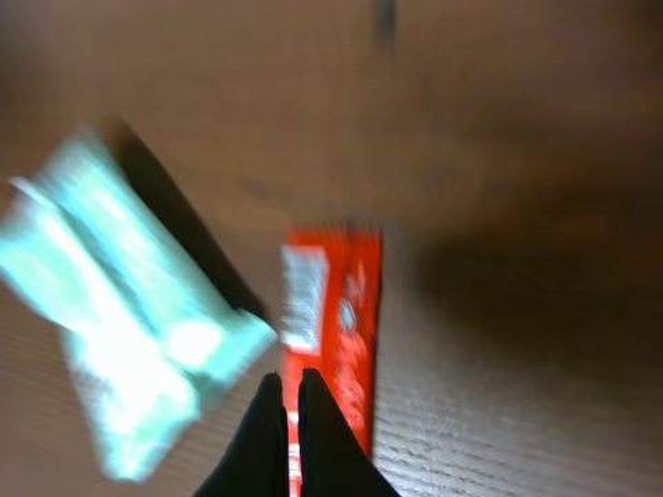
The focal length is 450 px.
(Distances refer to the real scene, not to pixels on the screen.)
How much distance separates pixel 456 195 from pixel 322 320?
63mm

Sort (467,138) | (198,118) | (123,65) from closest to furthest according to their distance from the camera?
(467,138) < (198,118) < (123,65)

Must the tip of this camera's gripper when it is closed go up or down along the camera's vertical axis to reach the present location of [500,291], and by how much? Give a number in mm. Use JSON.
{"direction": "up", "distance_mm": 21}

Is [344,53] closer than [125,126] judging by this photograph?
Yes

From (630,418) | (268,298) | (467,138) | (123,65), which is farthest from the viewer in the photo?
(123,65)

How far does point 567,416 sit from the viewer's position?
0.446ft

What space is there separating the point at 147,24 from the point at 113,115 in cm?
4.9

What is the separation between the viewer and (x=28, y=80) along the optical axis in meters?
0.248

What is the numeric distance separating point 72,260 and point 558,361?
0.181 meters

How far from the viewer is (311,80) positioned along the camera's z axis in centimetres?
17.8

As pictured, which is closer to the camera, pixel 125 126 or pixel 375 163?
pixel 375 163

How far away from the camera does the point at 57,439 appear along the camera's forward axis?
0.209m

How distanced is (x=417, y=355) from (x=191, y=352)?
3.15 inches

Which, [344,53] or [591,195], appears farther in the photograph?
[344,53]

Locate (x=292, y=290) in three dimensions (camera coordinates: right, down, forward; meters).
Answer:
(-0.015, 0.016, 0.170)

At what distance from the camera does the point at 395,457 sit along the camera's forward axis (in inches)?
5.95

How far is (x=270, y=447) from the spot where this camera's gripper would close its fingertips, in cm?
3.1

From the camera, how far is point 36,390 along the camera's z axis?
0.218 metres

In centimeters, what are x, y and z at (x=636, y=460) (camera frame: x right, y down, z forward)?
(8.1, 5.7, 12.9)

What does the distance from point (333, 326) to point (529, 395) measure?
64 mm

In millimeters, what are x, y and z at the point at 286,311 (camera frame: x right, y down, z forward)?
(-17, 24, 170)

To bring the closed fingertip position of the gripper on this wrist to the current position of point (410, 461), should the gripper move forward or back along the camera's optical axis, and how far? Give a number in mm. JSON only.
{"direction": "forward", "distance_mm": 55}

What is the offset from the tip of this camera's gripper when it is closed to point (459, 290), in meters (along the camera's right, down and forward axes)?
(0.051, -0.021, 0.055)

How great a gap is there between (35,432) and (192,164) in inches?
6.41

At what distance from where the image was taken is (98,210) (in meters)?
0.180

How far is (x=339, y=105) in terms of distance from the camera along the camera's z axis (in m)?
0.172

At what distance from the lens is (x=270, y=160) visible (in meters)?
0.181
